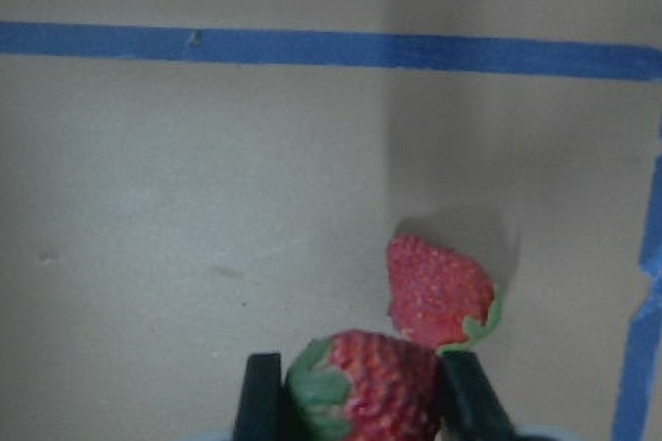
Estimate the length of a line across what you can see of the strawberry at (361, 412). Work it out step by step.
True size ≈ 3.0 cm
Edges: (285, 412), (438, 412)
Size in the image = 438 - 285 = 153 px
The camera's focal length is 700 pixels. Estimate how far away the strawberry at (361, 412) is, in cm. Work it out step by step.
Distance from the camera = focal length × true size / size in the image = 700 × 3.0 / 153 = 13.7 cm
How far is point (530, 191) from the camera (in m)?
0.205
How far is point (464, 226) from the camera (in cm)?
21.0
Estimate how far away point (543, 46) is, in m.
0.194
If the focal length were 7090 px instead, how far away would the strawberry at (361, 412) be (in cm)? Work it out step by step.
Distance from the camera = focal length × true size / size in the image = 7090 × 3.0 / 153 = 139.0 cm
